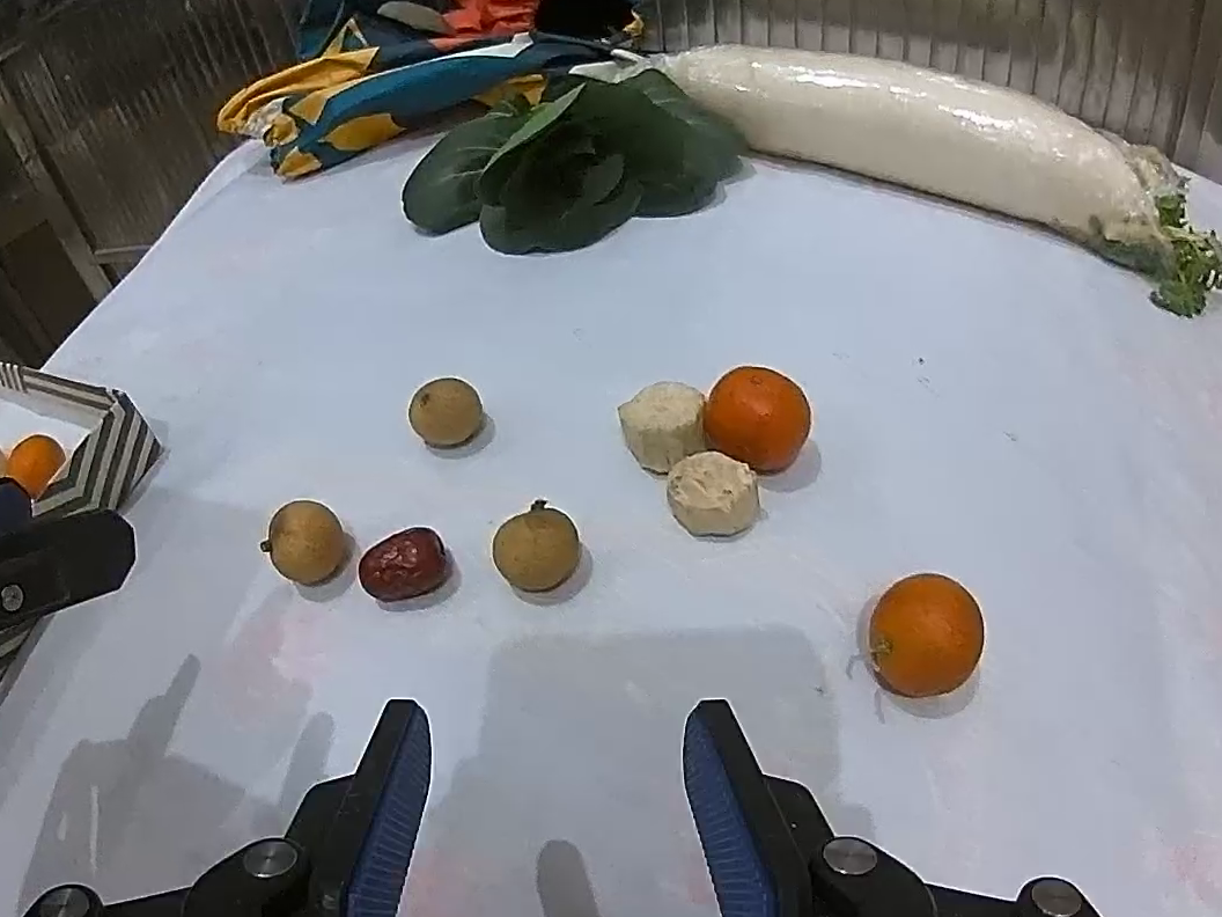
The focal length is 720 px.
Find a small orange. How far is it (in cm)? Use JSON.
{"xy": [755, 416], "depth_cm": 20.5}
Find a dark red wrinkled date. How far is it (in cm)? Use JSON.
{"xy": [400, 567], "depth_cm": 21.1}
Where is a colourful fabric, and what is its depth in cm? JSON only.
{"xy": [420, 24], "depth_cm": 46.1}
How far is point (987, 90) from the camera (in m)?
0.255
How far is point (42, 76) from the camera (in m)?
0.677
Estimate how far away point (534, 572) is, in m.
0.204
